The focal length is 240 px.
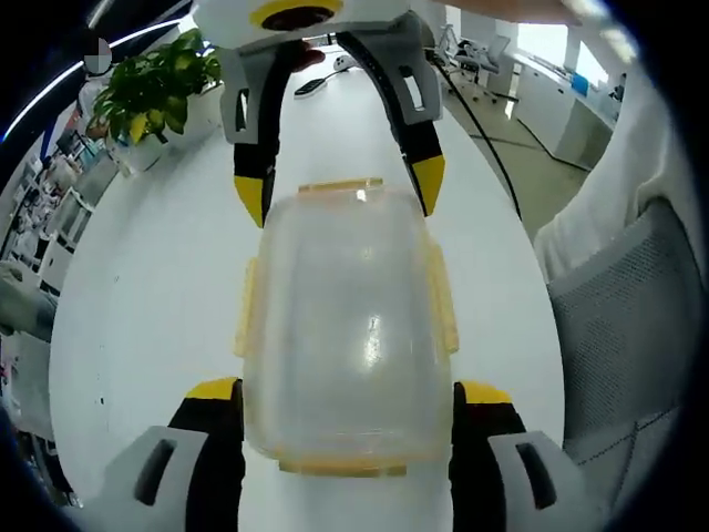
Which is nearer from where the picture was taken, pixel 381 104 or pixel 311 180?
pixel 311 180

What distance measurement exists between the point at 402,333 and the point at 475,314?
0.07 metres

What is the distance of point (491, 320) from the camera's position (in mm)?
173

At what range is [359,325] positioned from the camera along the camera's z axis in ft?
0.54

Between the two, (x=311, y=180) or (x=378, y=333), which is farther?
(x=311, y=180)

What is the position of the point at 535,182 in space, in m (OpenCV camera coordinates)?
(1.410, -0.700, 1.265)

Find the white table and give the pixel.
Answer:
(144, 288)

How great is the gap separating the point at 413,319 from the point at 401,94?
143 mm

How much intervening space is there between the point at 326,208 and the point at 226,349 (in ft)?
0.52

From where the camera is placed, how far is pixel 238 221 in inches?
10.06

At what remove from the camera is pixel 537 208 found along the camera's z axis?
1.16 meters

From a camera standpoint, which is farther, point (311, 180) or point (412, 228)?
point (311, 180)

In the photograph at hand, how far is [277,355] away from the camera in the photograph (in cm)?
15.5

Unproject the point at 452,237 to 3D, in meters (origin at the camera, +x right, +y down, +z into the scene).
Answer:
(0.100, -0.036, 0.213)

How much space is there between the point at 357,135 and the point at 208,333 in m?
0.33

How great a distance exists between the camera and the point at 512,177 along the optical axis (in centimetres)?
129.9

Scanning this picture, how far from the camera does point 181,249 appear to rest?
25.1cm

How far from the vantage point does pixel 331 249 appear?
0.19 metres
